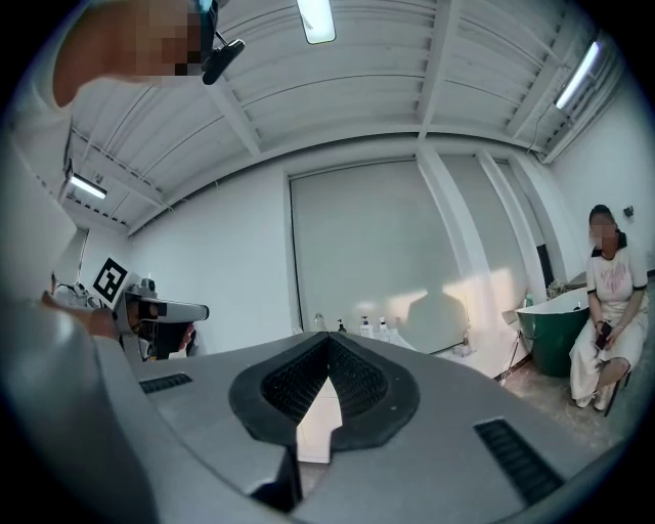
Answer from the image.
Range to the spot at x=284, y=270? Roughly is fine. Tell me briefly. The spot at x=284, y=270 is at a depth of 1.3 m.
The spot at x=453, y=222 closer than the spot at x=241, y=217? yes
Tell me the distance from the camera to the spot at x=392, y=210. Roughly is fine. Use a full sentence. The range from the camera to the spot at x=392, y=210 is 1.4 m.
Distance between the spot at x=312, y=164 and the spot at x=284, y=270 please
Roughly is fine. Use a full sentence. The distance of the spot at x=312, y=164 from the spot at x=284, y=270 is about 1.2 m.
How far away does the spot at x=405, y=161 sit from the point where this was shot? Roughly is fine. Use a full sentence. Relative to the camera, the spot at x=405, y=161 sits at a depth of 1.6 m.
